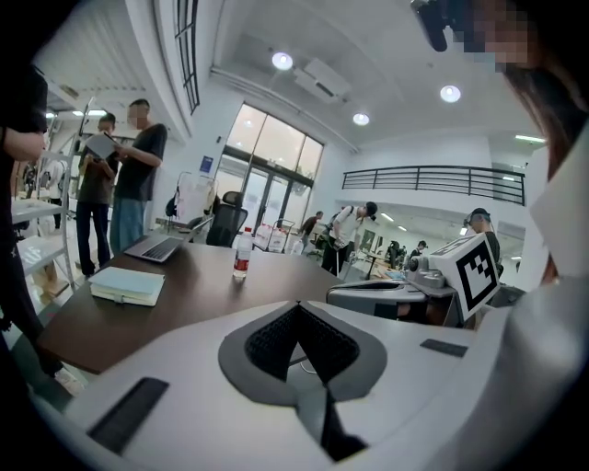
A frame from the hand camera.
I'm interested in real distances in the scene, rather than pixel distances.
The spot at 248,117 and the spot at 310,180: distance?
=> Around 311.7 cm, point to point.
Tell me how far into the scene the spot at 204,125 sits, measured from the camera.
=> Maybe 282.9 cm.
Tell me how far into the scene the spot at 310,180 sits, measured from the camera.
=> 518.1 cm.
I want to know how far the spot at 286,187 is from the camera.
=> Depth: 482.7 cm.
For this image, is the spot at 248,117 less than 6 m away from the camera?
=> yes
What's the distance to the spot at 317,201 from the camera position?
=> I'd say 523.5 cm.
